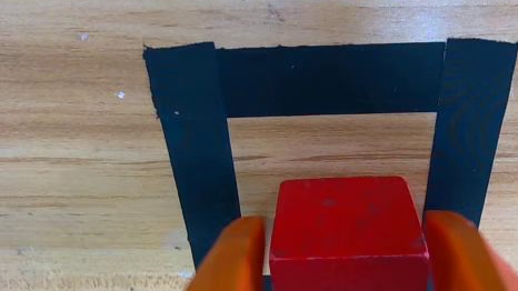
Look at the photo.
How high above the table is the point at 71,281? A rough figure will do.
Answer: Its height is 0 centimeters.
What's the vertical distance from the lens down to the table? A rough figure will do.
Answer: The camera is at 12 centimeters.
